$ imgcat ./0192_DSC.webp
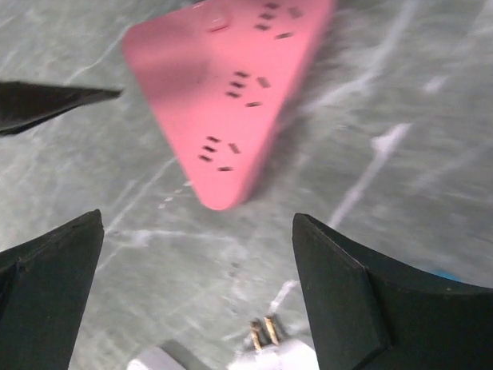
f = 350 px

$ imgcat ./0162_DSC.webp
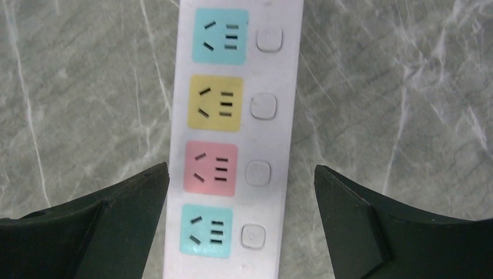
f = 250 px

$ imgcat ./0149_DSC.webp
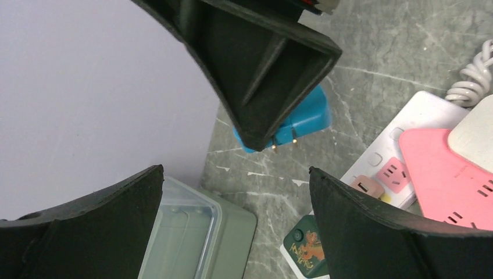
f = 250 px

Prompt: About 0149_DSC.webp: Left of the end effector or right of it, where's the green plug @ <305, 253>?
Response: Right.

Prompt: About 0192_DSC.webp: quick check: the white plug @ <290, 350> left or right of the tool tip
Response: Right.

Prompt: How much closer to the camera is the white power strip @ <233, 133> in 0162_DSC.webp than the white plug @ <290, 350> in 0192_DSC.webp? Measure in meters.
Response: 0.046 m.

